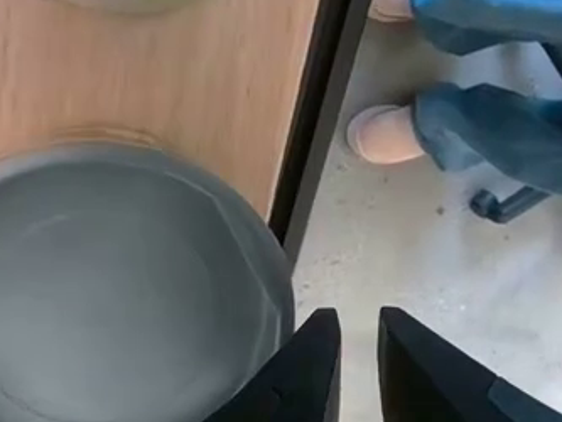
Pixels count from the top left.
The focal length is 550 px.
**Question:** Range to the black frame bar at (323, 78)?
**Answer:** 6.8 in

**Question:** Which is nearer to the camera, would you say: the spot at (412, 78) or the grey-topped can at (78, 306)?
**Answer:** The grey-topped can at (78, 306)

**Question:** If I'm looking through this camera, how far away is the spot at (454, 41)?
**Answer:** 37.6 in

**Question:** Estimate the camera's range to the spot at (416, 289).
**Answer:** 47.6 in

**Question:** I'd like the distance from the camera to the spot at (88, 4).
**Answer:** 4.2 in

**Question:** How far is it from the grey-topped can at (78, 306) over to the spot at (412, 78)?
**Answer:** 40.6 in

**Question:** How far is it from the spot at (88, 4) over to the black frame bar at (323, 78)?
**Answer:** 3.2 in

